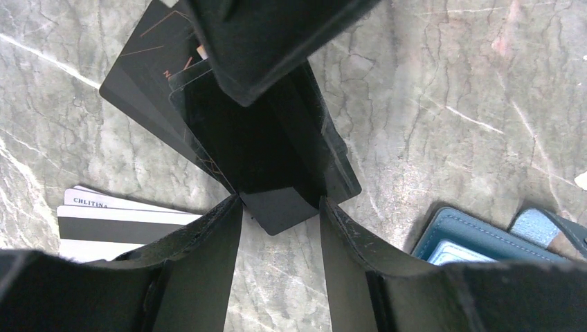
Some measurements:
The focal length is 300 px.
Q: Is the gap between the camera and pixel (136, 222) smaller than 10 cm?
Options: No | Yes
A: No
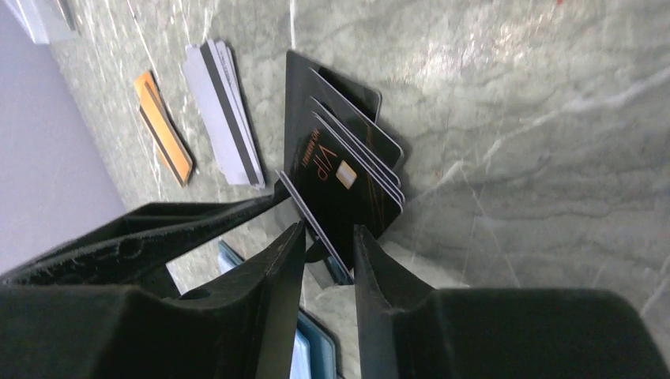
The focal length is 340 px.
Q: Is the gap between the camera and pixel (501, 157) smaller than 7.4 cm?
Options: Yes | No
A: No
